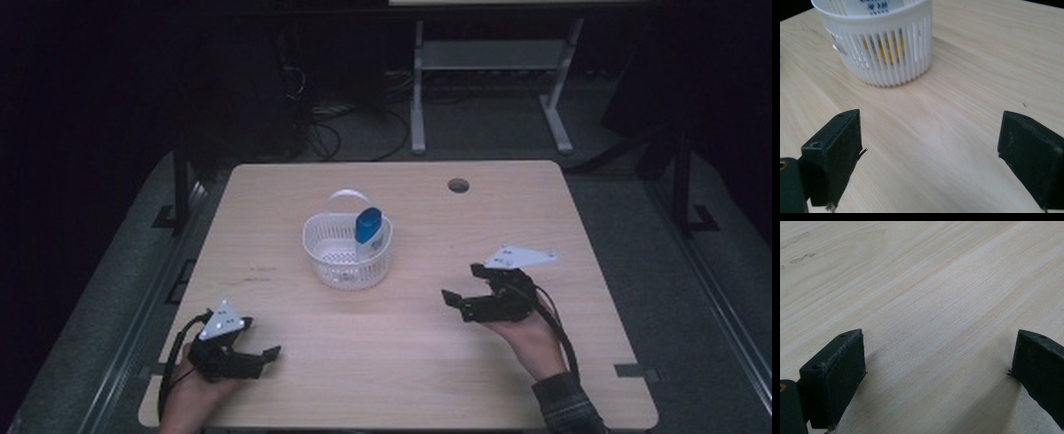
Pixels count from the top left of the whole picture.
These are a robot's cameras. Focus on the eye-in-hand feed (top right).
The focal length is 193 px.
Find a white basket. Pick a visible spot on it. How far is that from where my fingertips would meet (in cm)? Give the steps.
Where the fingertips would meet: pixel (925, 121), depth: about 11.2 cm
White basket: pixel (883, 62), depth: about 22.9 cm
Forward = object depth - fingertip depth = 22.9 - 11.2 = 11.7 cm
Right of the fingertips: about -4.1 cm
Down from the fingertips: about -6.1 cm
Distance = sqrt(forward^2 + right^2 + down^2) = sqrt(11.7^2 + (-4.1)^2 + (-6.1)^2) = 13.8 cm
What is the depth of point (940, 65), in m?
0.284
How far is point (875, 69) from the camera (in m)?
0.237
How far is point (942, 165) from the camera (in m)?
0.187
